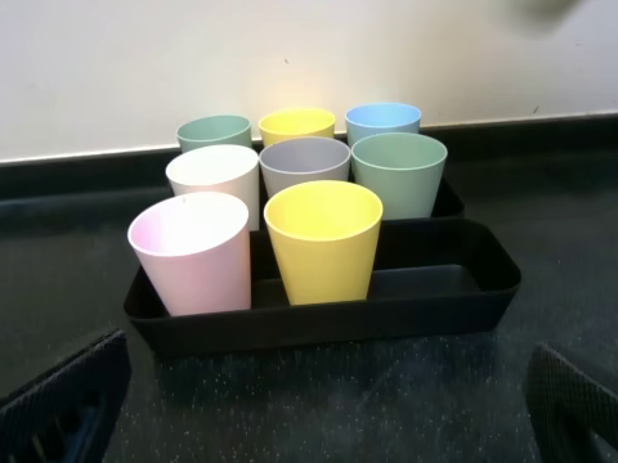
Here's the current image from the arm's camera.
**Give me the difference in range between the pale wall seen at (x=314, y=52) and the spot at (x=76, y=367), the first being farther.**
35.6 centimeters.

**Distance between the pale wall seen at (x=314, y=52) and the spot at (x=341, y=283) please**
27.6 centimeters.

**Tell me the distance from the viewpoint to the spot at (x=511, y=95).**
46.8 centimeters.

